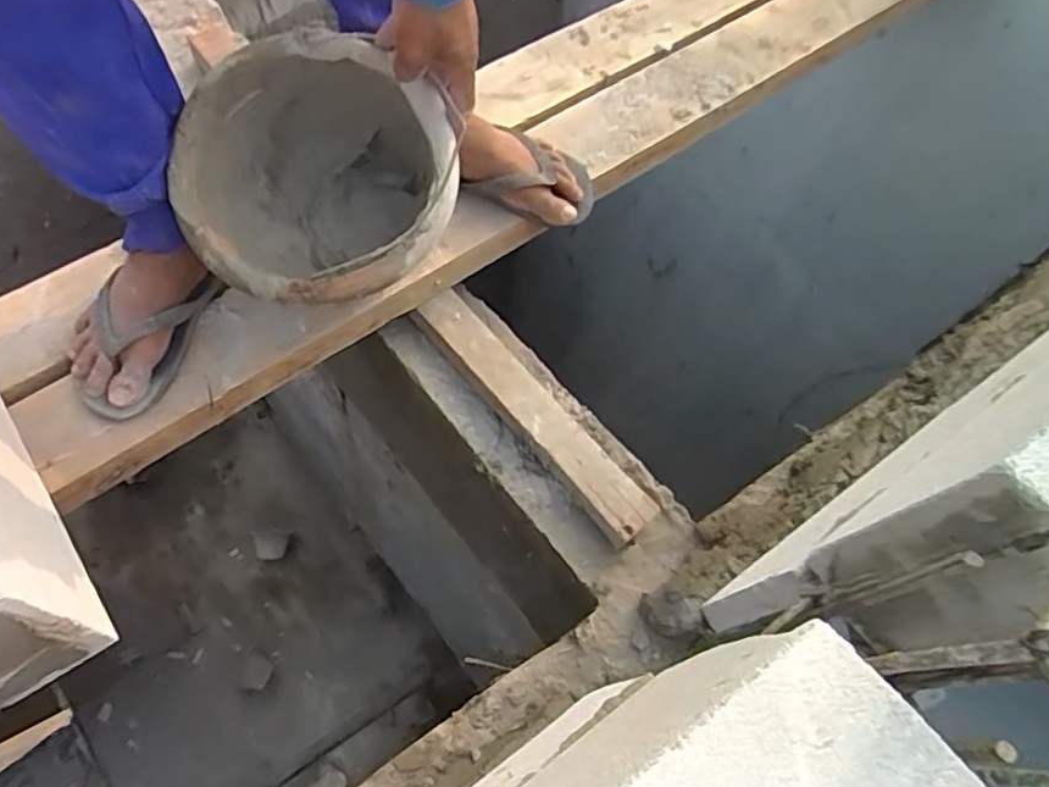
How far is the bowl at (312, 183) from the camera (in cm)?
68.8
